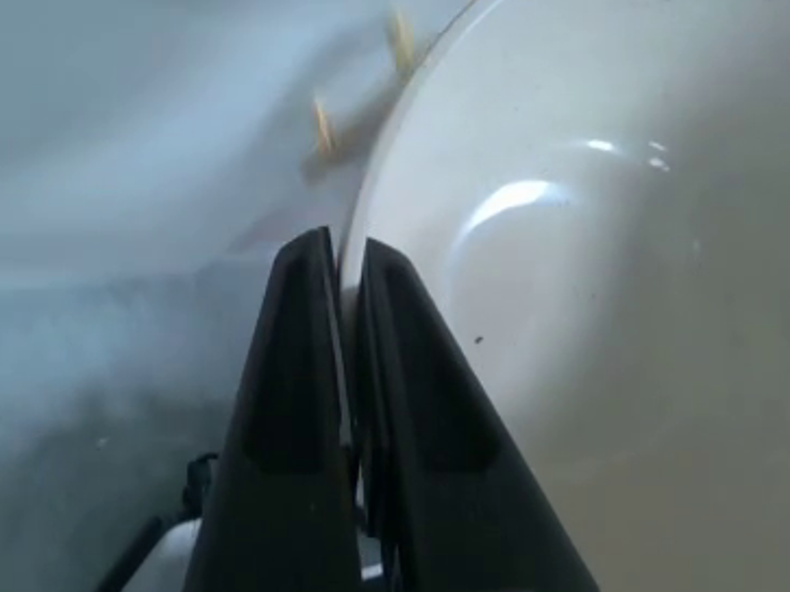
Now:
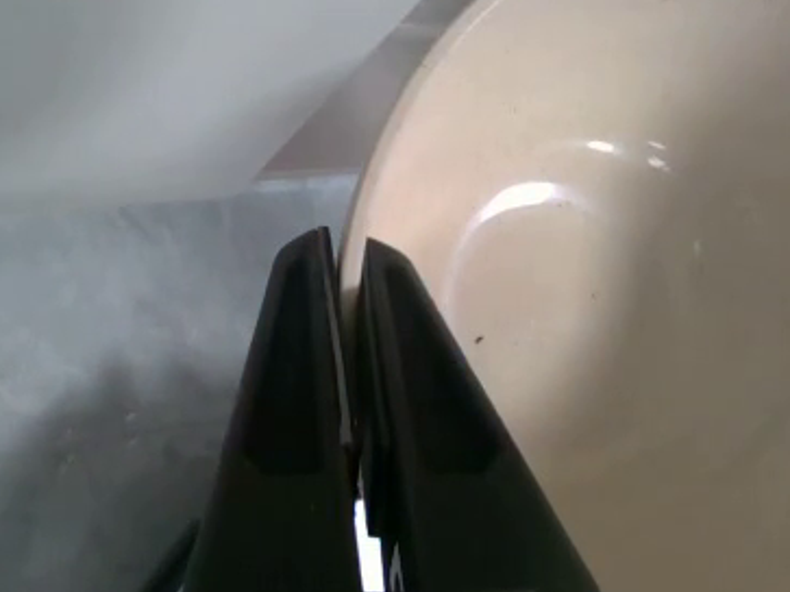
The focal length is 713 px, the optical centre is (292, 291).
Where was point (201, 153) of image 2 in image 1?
[161, 251]
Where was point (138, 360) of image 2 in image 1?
[114, 404]
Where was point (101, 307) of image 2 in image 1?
[83, 360]
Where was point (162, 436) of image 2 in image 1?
[134, 469]
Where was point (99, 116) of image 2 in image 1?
[79, 240]
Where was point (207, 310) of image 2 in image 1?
[174, 360]
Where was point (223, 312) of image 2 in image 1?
[187, 362]
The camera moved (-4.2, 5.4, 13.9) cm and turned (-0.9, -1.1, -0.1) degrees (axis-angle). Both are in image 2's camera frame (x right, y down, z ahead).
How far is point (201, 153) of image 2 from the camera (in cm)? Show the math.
In image 1: (161, 251)
Lens distortion: small
With the camera's turn undone = (161, 251) rotated by (0.9, 1.1, 0.1) degrees = (175, 240)
Disparity in y = 240 - 153 = 87 px
Pixels from centre = 240 - 291 = -51 px
Depth = (focal length * move down - pixels from centre * move ahead) / disparity = (713 * 5.4 - (-51) * 13.9) / 87 = (3850.2 - (-708.9)) / 87 = 4559.1 / 87 = 52.4 cm
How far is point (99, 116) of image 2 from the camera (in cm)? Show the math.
In image 1: (79, 240)
Lens distortion: small
With the camera's turn undone = (79, 240) rotated by (0.9, 1.1, 0.1) degrees = (94, 229)
Disparity in y = 229 - 116 = 113 px
Pixels from centre = 229 - 291 = -62 px
Depth = (focal length * move down - pixels from centre * move ahead) / disparity = (713 * 5.4 - (-62) * 13.9) / 113 = (3850.2 - (-861.8)) / 113 = 4712 / 113 = 41.7 cm
